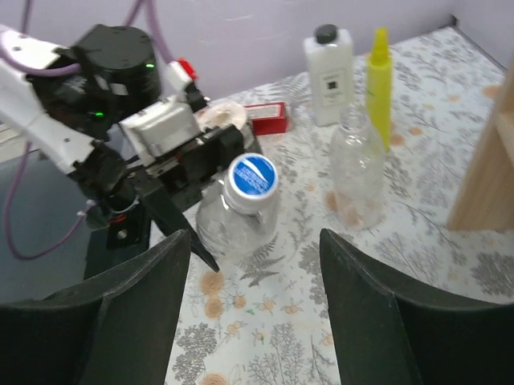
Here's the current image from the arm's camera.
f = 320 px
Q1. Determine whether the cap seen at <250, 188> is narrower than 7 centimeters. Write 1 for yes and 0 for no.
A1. 1

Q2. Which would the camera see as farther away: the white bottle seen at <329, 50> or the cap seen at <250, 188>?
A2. The white bottle is more distant.

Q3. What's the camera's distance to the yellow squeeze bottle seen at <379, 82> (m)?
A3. Around 0.433 meters.

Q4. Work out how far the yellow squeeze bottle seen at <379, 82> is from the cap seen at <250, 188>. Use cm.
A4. Close to 34.5 centimeters.

